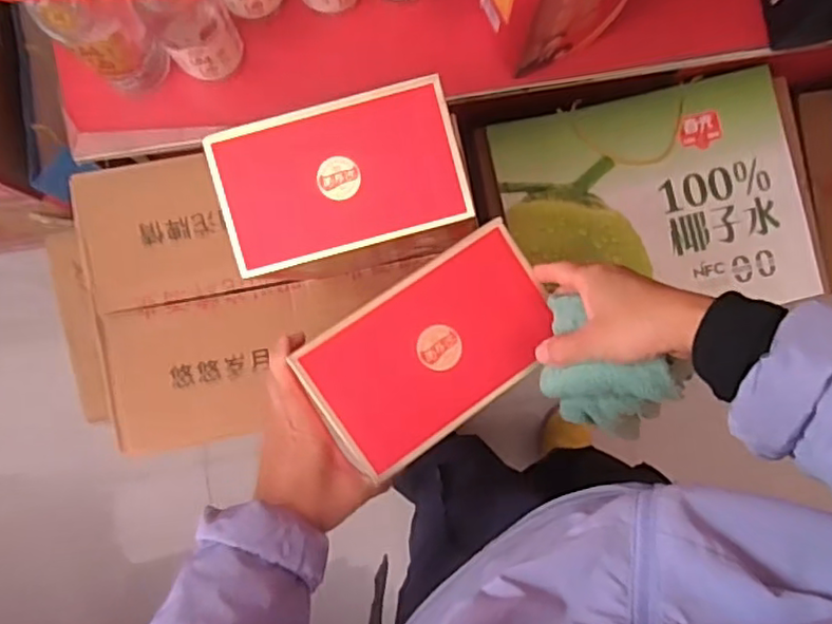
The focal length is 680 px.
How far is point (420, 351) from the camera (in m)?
0.476
